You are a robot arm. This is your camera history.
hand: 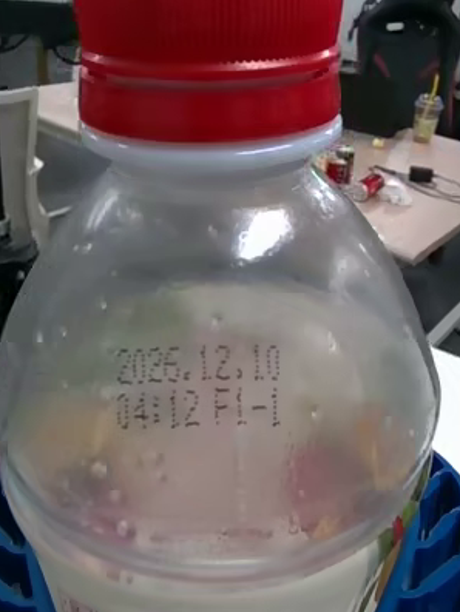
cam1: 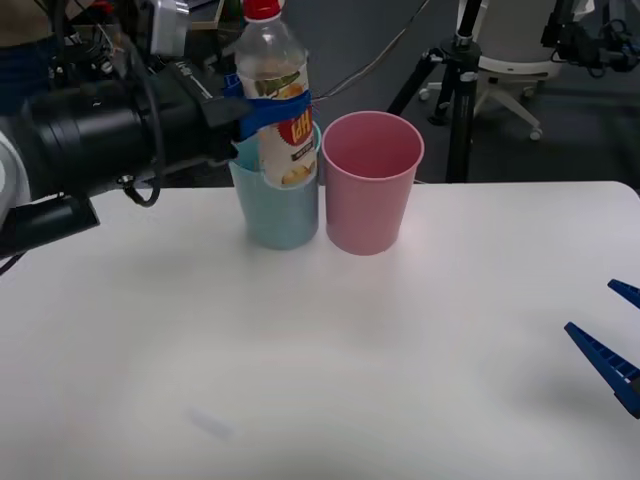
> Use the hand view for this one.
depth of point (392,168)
About 1.90 m.
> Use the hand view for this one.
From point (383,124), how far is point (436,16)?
About 1.05 m.
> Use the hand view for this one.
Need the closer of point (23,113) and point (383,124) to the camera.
Point (23,113).
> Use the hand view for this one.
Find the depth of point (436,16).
About 2.77 m.
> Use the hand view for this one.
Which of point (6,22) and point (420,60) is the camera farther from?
Point (420,60).
